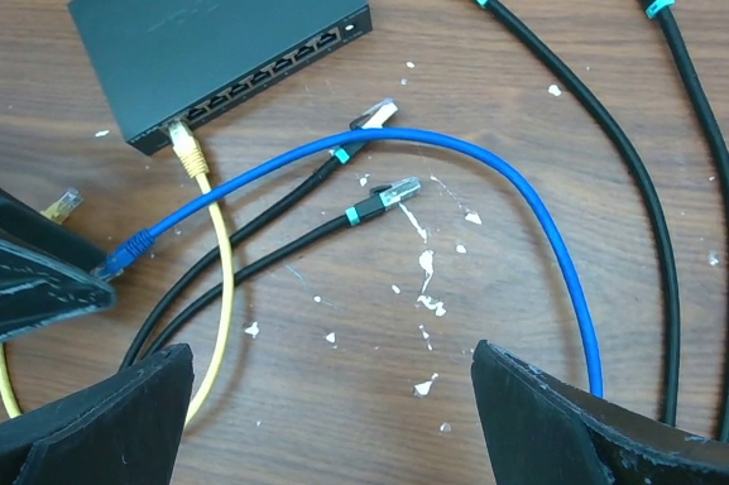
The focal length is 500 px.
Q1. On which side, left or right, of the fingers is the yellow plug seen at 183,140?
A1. Left for the yellow plug seen at 183,140.

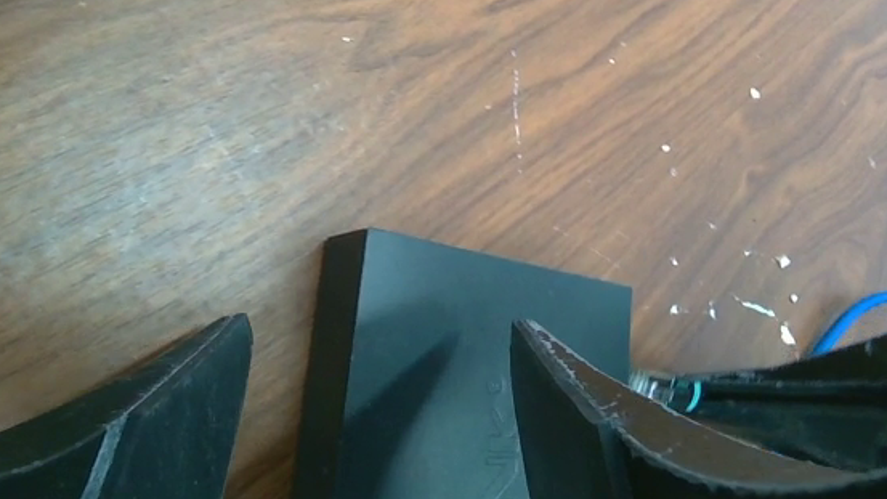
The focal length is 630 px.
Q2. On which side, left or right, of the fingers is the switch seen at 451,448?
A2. Right for the switch seen at 451,448.

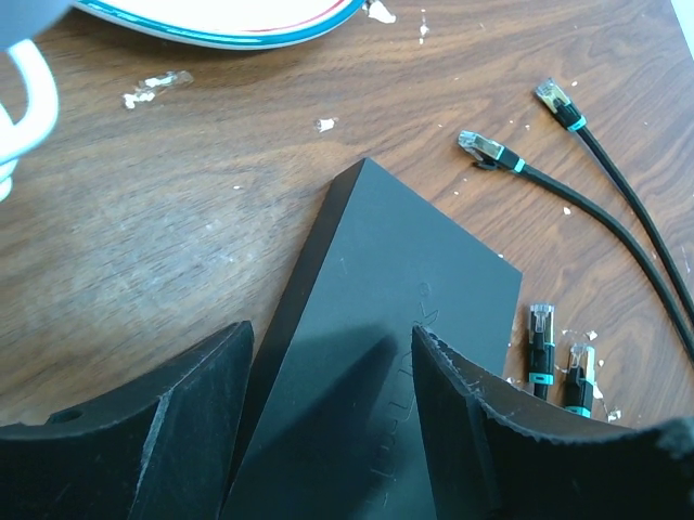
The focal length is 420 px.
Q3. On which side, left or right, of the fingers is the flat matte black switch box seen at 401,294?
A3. Right for the flat matte black switch box seen at 401,294.

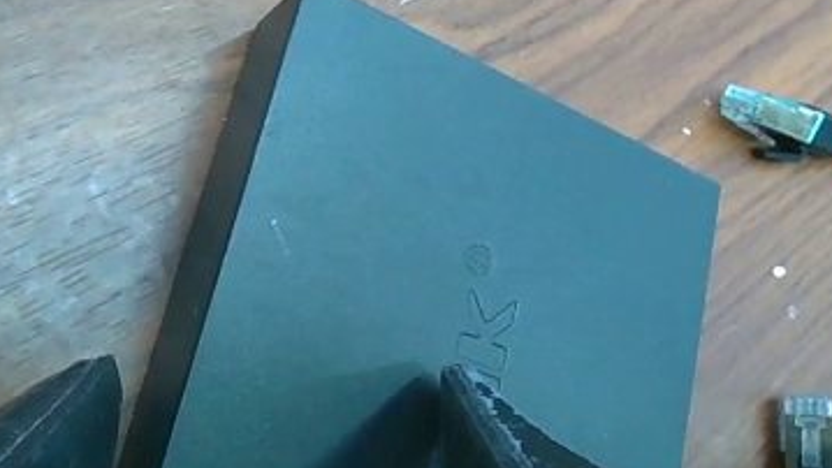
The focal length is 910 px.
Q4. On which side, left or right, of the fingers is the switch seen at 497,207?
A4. Right for the switch seen at 497,207.

